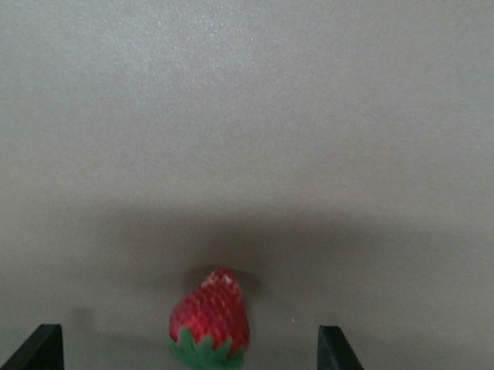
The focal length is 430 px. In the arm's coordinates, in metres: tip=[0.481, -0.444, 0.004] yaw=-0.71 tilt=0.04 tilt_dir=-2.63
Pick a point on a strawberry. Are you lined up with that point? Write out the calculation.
Strawberry: at (209, 322)
Where the gripper would land: (191, 335)
Offset right in the picture: about 0.008 m
Offset up in the picture: about 0.011 m
Picture right, in the arm's axes = (cos(yaw), sin(yaw)) = (cos(-0.71), sin(-0.71)) = (0.758, -0.652)
Picture up, in the arm's axes = (-sin(yaw), cos(yaw)) = (0.652, 0.758)
Move = offset right * picture right + offset up * picture up = 0.008 * (0.758, -0.652) + 0.011 * (0.652, 0.758) = (0.013, 0.003) m
Target = tip + move = (0.481, -0.444) + (0.013, 0.003) = (0.494, -0.441) m
Length of the move = sqrt(0.013^2 + 0.003^2) = 0.013 m
Lined up (within 0.02 m)? 0.013 < 0.02, so yes
